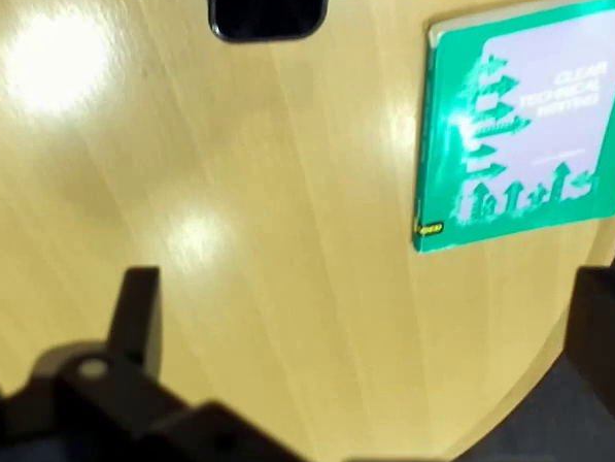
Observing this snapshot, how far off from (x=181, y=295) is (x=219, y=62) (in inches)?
9.71

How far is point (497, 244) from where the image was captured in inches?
29.41

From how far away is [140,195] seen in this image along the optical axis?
23.34 inches

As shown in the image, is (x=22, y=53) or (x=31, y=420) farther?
(x=22, y=53)

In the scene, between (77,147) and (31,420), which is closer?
(31,420)

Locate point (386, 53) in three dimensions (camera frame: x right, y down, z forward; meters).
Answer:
(0.057, -0.130, 0.559)

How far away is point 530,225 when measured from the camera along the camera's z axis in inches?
28.20

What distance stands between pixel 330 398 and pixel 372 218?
28.2 cm

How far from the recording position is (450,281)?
30.30 inches

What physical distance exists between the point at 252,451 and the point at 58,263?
0.570 m

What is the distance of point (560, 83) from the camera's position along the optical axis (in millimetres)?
602

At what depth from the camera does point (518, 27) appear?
0.555 meters

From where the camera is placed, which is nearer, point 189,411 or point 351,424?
point 189,411

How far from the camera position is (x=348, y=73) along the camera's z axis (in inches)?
22.11

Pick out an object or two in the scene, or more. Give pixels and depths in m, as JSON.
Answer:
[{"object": "green-and-white book", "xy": [534, 121], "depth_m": 0.625}]

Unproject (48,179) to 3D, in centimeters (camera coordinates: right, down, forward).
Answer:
(-19.7, -3.9, 55.8)

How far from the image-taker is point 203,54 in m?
0.517

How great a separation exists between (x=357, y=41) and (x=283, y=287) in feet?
0.857
